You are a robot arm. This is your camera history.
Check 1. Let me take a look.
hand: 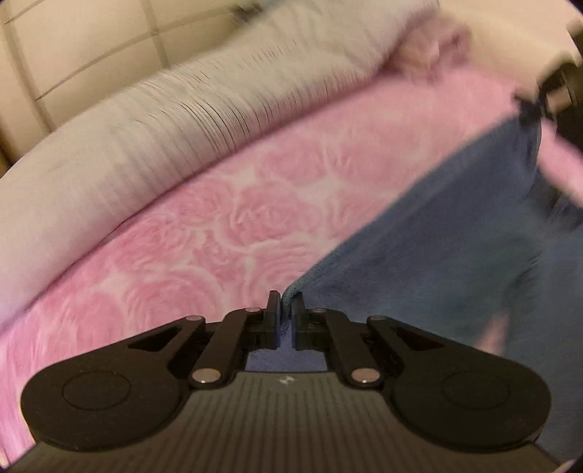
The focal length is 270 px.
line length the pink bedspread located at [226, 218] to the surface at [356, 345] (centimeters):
34
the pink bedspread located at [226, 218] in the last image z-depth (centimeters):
39
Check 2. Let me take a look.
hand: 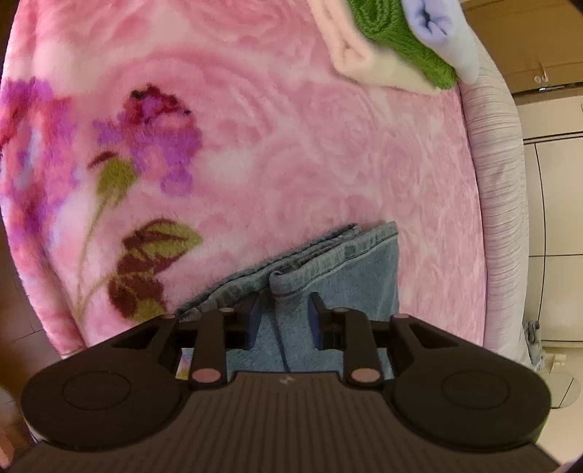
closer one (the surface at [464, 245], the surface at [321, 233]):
surface at [321, 233]
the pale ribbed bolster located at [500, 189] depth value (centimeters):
54
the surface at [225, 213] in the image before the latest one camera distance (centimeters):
40
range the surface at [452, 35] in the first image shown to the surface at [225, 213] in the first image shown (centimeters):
101
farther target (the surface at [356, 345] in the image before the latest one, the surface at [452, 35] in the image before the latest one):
surface at [452, 35] in the image before the latest one
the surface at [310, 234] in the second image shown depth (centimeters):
21
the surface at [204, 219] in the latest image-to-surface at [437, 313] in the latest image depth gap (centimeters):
23
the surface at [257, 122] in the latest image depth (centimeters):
17
